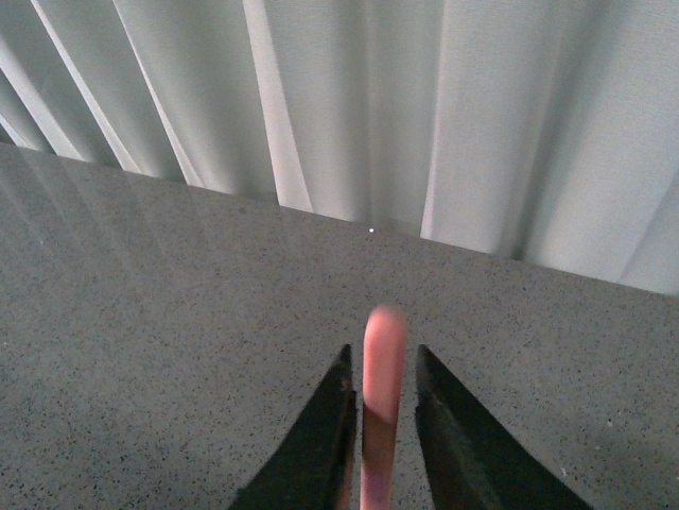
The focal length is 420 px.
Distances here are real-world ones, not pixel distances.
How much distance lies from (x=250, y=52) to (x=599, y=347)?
1.410 ft

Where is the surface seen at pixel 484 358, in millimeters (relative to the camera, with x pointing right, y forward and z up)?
(125, 366, -85)

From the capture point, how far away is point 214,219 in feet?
1.80

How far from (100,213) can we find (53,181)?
158 millimetres

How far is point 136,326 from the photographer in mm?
430

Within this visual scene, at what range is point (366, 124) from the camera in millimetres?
474

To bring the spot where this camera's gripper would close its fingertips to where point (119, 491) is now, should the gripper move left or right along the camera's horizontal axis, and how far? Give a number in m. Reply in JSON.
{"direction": "left", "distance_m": 0.173}

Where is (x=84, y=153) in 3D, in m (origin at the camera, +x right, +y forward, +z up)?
(-0.424, 0.694, 0.177)

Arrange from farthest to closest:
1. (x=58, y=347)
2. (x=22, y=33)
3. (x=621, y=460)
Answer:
(x=22, y=33) > (x=58, y=347) > (x=621, y=460)

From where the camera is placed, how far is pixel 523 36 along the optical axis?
309mm

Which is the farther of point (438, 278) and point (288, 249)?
point (288, 249)

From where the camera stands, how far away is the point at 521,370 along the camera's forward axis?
35.4 centimetres

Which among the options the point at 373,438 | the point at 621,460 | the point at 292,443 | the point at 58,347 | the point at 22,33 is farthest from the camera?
the point at 22,33

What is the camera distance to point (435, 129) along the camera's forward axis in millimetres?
379

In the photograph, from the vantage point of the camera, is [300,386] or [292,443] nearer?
[292,443]

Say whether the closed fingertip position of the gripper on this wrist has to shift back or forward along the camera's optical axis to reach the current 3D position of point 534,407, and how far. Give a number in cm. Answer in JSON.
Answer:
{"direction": "forward", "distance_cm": 23.0}

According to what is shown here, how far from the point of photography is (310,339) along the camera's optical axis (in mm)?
398

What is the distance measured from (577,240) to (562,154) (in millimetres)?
87

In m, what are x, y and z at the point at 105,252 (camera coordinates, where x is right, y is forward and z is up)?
(-0.292, 0.523, 0.010)

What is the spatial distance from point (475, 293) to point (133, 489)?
1.109ft

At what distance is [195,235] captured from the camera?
530 mm

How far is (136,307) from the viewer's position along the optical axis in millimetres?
450

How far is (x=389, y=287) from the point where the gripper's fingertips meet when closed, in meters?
0.34

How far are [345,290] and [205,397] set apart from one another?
0.550 feet

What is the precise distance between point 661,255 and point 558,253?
0.09 m

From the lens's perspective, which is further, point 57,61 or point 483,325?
point 57,61

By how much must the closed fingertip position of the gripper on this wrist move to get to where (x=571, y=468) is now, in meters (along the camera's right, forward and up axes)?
(0.156, 0.196, -0.124)
